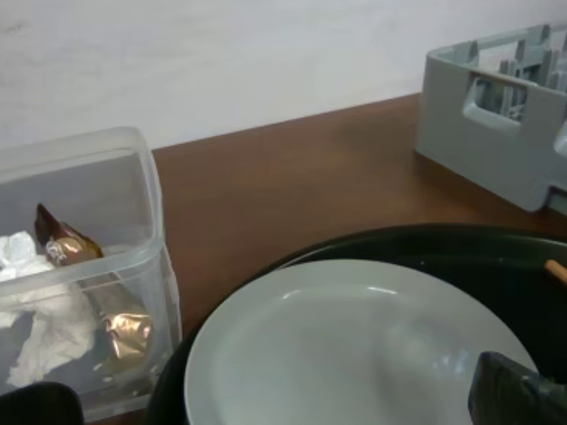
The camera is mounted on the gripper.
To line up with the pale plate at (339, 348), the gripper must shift right.
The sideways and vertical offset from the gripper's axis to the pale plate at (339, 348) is 0.067 meters right and 0.145 meters down.
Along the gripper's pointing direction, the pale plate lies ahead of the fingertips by 0.170 meters.
